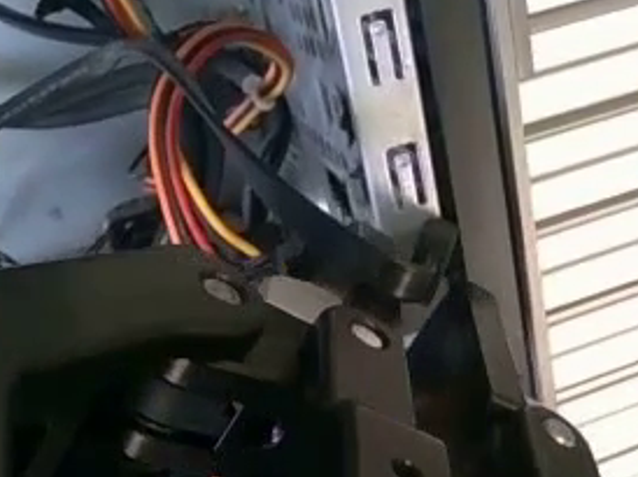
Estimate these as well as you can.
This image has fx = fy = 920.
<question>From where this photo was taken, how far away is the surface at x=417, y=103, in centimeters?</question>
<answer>15.9</answer>
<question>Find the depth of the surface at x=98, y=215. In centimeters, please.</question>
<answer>32.3</answer>
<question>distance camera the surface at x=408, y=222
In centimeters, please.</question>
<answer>16.5</answer>
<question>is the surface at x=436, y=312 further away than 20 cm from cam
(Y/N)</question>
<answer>N</answer>
